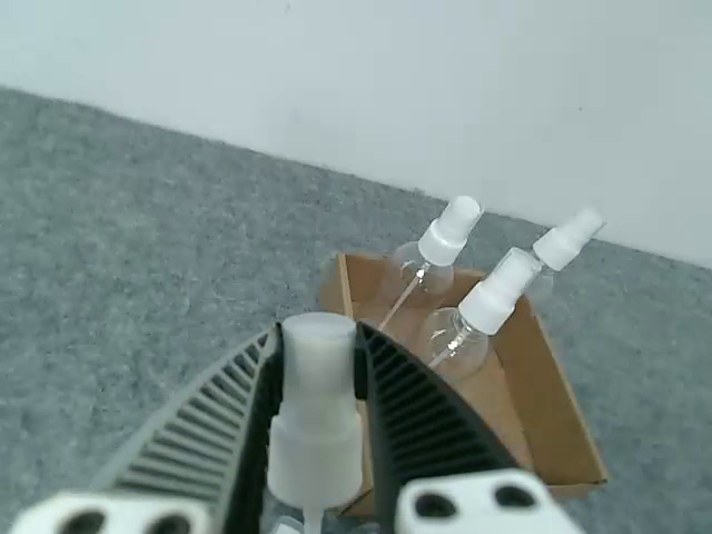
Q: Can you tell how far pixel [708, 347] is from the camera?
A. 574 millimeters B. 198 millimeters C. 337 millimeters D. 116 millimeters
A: A
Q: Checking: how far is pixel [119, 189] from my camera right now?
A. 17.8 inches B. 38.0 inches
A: A
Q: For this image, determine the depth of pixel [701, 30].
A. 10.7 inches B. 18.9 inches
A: B
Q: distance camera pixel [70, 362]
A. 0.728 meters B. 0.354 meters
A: B
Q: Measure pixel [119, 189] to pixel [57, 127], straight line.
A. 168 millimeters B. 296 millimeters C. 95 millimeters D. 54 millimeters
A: C
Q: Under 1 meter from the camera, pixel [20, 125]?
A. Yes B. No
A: A
